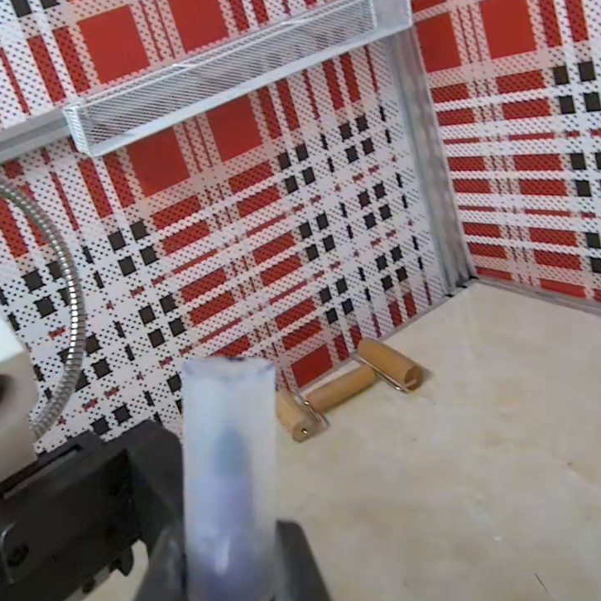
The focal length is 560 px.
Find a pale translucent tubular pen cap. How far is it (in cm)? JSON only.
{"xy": [230, 387], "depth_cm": 7.8}
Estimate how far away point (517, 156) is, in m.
0.744
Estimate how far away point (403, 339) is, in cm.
77.2
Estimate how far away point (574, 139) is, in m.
0.667
